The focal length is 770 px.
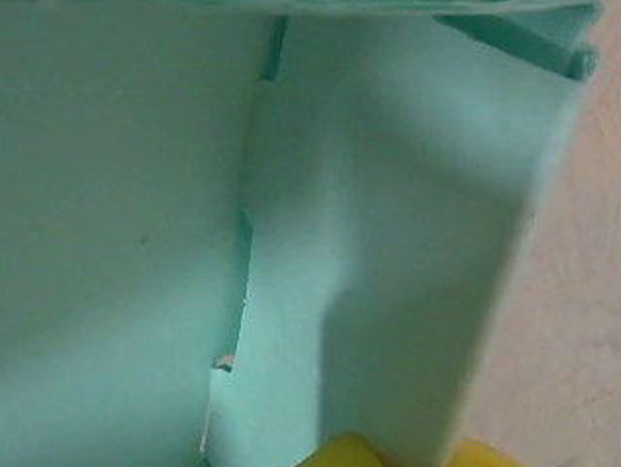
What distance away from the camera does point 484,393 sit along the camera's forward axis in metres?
0.251

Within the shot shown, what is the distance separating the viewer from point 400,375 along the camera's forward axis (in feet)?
0.298

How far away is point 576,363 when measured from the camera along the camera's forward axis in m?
0.292

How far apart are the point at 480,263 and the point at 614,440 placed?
0.853 ft

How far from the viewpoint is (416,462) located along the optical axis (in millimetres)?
85

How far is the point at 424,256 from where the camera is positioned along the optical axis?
8.7 centimetres

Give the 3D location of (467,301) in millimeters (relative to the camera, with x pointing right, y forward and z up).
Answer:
(17, 82, -7)

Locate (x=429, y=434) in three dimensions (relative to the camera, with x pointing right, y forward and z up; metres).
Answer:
(0.013, 0.084, -0.022)

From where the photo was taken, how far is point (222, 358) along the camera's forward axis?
0.157 metres

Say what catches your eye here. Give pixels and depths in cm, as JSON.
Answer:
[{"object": "paper box", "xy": [398, 259], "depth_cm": 9.2}]

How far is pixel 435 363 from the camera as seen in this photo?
8.5 cm

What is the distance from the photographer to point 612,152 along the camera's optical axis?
1.113 feet
